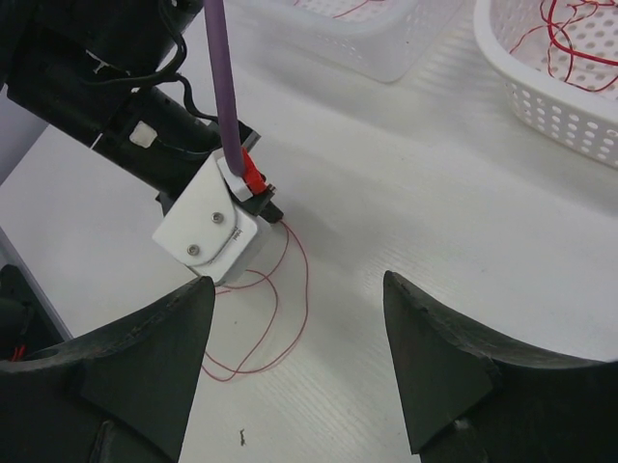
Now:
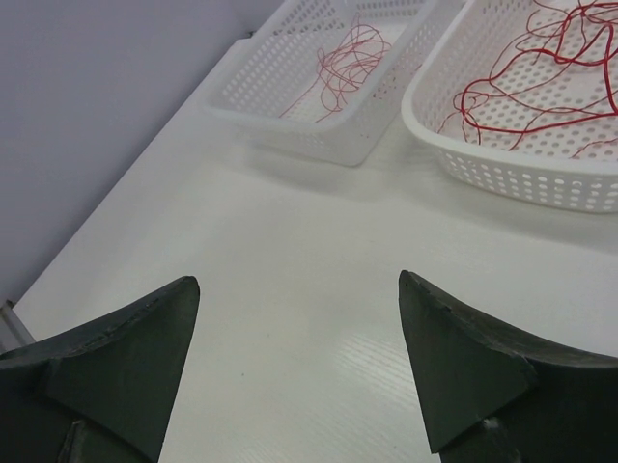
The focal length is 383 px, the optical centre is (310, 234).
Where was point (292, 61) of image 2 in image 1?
out of view
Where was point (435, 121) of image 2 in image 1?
[510, 33]
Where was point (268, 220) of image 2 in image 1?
[275, 139]
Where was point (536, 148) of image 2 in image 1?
out of view
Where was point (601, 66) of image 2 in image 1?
out of view
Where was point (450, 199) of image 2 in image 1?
[508, 146]
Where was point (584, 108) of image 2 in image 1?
out of view
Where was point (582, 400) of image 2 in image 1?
on the gripper
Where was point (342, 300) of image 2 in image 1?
[354, 256]
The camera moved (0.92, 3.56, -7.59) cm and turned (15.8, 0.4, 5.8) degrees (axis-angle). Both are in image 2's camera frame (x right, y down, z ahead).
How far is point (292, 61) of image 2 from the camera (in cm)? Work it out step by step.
Match in image 1: out of view, so can't triangulate
Depth ≈ 59.3 cm
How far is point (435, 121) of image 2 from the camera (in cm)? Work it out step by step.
Match in image 1: (510, 33)
Lens distortion: small
With the camera's turn undone = (510, 33) rotated by (-15.8, -0.4, -5.8) degrees = (473, 137)
Parallax in x = 473 - 435 = 38 px
Pixels from centre = 473 - 310 = 163 px
Depth = (focal length * move right - pixels from centre * move ahead) / parallax = (383 * 0.92 - 163 * (-7.59)) / 38 = (352.36 - (-1237.17)) / 38 = 1589.53 / 38 = 41.8 cm
